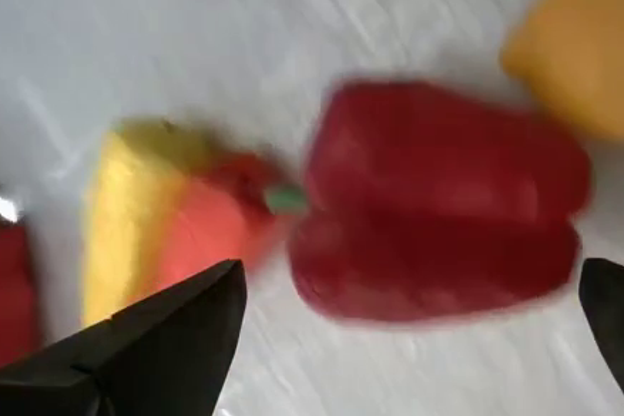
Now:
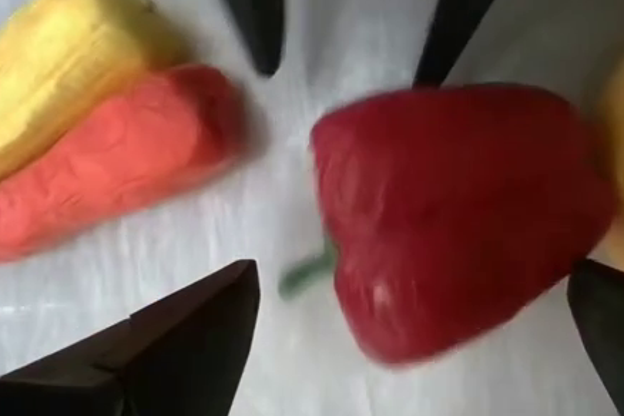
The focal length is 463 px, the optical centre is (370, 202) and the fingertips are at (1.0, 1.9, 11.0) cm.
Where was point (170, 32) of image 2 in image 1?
[194, 139]
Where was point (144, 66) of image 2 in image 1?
[187, 179]
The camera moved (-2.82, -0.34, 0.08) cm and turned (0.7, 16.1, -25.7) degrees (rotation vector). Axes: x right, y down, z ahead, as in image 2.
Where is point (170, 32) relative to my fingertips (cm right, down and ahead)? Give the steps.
Same point in image 1: (194, 139)
Lens distortion: small
With the camera's turn undone = (194, 139) rotated by (-0.7, -16.1, 25.7) degrees = (82, 23)
Disparity in x = 82 - 170 = -88 px
Pixels from centre = 82 - 370 = -288 px
Depth = (focal length · move right - pixels from centre · move ahead) / disparity = (463 · (-2.82) - (-288) · 0.08) / (-88) = (-1305.66 - (-23.04)) / (-88) = -1282.62 / (-88) = 14.6 cm
Right of the camera = (x - centre x) · depth / focal length = (170 - 370) · 14.6 / 463 = -6.3 cm
Down from the camera = (y - centre y) · depth / focal length = (32 - 202) · 14.6 / 463 = -5.4 cm
From the fingertips = (right, down, depth) - fingertips = (-6.3, -5.4, 14.6) - (1.0, 1.9, 11.0) = (-7.3, -7.3, 3.6) cm
Between the fingers? no
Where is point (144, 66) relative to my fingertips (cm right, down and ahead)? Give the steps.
Same point in image 1: (187, 179)
Lens distortion: small
With the camera's turn undone = (187, 179) rotated by (-0.7, -16.1, 25.7) degrees = (52, 60)
Disparity in x = 52 - 144 = -92 px
Pixels from centre = 52 - 370 = -318 px
Depth = (focal length · move right - pixels from centre · move ahead) / disparity = (463 · (-2.82) - (-318) · 0.08) / (-92) = (-1305.66 - (-25.44)) / (-92) = -1280.22 / (-92) = 13.9 cm
Right of the camera = (x - centre x) · depth / focal length = (144 - 370) · 13.9 / 463 = -6.8 cm
Down from the camera = (y - centre y) · depth / focal length = (66 - 202) · 13.9 / 463 = -4.1 cm
From the fingertips = (right, down, depth) - fingertips = (-6.8, -4.1, 13.9) - (1.0, 1.9, 11.0) = (-7.8, -6.0, 2.9) cm
Between the fingers? no
